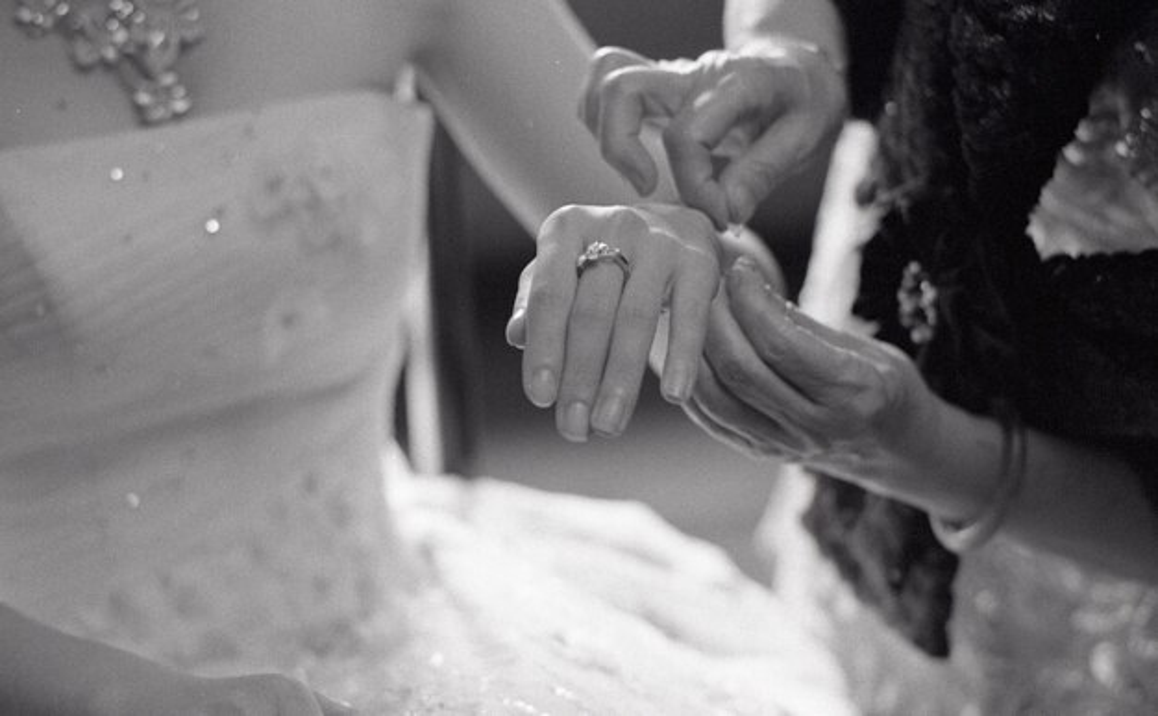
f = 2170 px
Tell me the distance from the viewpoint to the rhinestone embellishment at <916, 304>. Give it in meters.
0.949 meters.
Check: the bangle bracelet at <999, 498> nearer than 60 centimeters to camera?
No.
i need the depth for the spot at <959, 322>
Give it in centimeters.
93.0 centimeters.
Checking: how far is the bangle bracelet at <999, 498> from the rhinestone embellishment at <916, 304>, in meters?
0.092 meters.
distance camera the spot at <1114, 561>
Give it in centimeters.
94.0 centimeters.
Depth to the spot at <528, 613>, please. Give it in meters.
0.961 meters.
